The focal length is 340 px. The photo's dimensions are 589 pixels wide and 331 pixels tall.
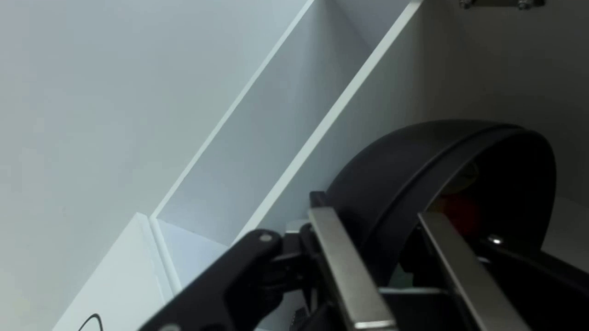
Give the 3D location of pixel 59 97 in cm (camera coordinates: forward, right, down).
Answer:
(27.9, -19.5, -5.8)

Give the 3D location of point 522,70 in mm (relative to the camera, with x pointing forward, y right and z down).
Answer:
(211, 141, -61)

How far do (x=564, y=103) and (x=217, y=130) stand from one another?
246 millimetres

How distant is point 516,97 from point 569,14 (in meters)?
0.09

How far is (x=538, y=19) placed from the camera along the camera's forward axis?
0.17m

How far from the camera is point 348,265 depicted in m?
0.10

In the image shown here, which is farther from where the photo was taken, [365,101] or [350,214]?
[365,101]

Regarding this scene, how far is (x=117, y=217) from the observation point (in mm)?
341

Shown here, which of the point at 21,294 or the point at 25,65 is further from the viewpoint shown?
the point at 21,294

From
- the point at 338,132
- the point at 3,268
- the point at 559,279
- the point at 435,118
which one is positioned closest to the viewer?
the point at 559,279

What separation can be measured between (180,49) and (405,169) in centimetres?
24.3

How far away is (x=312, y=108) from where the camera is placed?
320 millimetres

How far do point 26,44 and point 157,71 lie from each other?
93mm

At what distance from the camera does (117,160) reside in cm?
32.0

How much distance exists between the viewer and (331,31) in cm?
29.8

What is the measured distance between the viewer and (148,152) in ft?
1.09

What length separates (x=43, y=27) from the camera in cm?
25.6

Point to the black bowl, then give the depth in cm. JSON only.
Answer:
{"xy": [405, 170], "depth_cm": 16.0}
